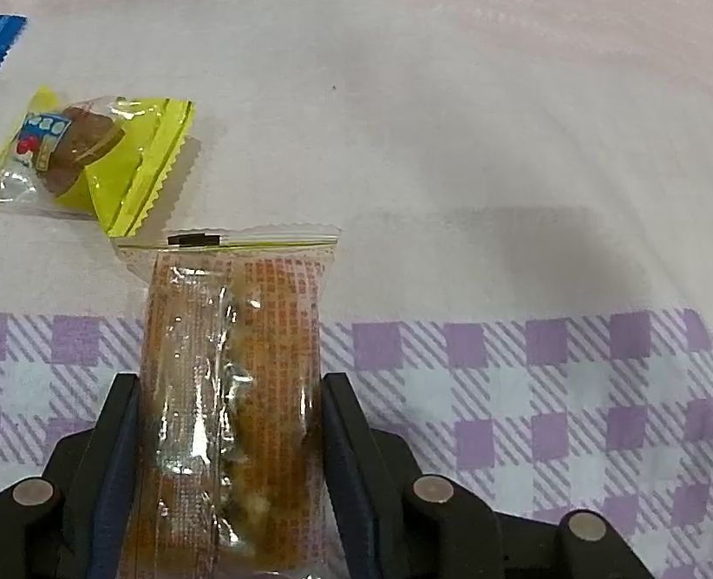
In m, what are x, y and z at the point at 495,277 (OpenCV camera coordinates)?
(0.040, -0.003, 0.149)

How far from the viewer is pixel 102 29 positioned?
153 millimetres

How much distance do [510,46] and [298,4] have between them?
8.1cm

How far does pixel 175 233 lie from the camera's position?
0.434 feet

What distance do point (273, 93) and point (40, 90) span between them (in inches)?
2.97

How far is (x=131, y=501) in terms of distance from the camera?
91mm

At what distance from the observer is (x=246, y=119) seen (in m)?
0.151

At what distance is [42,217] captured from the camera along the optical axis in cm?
12.8

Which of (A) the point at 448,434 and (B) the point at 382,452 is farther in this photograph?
(A) the point at 448,434

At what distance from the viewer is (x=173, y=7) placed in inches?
6.35

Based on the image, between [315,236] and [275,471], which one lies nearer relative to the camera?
[275,471]

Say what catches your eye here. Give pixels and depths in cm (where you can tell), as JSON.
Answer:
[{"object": "long clear-wrapped cake", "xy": [231, 403]}, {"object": "yellow candy packet", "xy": [136, 163], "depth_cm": 12.1}]

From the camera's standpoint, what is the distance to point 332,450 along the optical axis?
10.1cm

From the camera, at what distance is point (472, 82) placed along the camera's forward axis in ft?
0.568

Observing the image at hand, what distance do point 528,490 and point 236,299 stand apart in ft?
0.301

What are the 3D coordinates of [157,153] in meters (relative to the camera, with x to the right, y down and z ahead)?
(-0.049, -0.034, 0.125)

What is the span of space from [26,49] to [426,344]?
161 millimetres

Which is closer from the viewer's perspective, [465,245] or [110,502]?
[110,502]
